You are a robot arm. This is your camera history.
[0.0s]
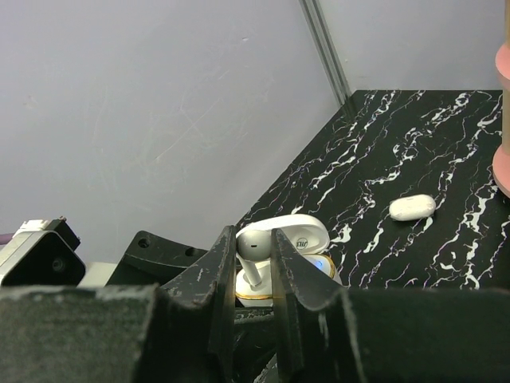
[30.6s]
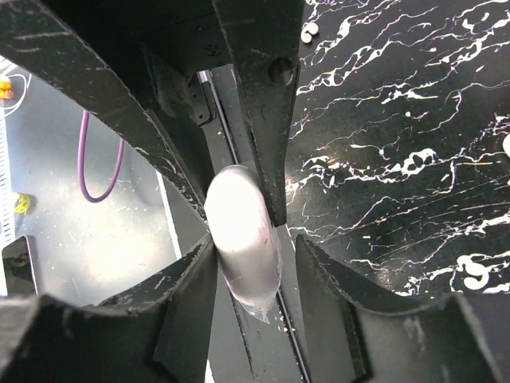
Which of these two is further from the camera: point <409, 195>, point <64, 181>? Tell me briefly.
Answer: I'd go with point <64, 181>.
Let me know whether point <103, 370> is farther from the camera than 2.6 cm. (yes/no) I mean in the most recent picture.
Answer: Yes
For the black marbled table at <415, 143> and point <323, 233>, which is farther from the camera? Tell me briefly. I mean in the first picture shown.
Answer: That would be the black marbled table at <415, 143>.
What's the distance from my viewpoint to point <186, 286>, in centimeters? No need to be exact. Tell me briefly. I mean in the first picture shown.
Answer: Its depth is about 8 cm.
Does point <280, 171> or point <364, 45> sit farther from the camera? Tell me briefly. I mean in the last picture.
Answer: That's point <364, 45>.
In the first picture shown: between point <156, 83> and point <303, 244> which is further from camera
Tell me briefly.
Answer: My answer is point <156, 83>.
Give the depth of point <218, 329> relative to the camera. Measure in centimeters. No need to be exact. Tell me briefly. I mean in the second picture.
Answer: The camera is 42 cm from point <218, 329>.
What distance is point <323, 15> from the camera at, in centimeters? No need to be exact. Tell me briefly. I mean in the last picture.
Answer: The camera is 46 cm from point <323, 15>.
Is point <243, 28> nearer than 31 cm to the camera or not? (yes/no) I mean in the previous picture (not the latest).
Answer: No
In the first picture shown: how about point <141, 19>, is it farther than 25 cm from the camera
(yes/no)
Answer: Yes
